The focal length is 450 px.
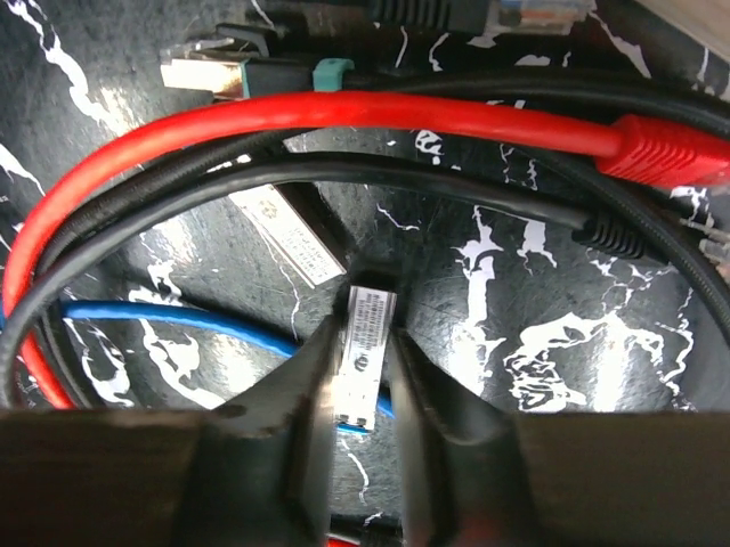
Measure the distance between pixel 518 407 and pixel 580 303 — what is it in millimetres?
51

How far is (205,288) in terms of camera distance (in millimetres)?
152

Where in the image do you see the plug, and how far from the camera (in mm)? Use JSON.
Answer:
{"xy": [365, 364], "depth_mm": 145}

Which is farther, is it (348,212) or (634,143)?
(348,212)

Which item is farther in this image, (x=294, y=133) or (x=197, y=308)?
(x=197, y=308)

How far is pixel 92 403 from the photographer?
0.174m

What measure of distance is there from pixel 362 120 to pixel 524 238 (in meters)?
0.066

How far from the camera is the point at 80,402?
168mm

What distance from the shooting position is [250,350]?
0.547 feet

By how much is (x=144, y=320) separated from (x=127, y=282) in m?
0.018

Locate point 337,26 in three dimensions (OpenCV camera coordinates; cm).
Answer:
(-0.7, -5.7, 10.0)

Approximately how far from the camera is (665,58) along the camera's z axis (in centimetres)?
9.4

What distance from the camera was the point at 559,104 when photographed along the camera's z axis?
0.297 ft

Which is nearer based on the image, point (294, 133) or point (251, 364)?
point (294, 133)

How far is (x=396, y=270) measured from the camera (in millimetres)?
136

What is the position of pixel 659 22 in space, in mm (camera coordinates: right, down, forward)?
(59, -53, 90)

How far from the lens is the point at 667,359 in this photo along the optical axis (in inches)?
5.55

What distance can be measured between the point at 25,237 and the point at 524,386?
0.504 feet
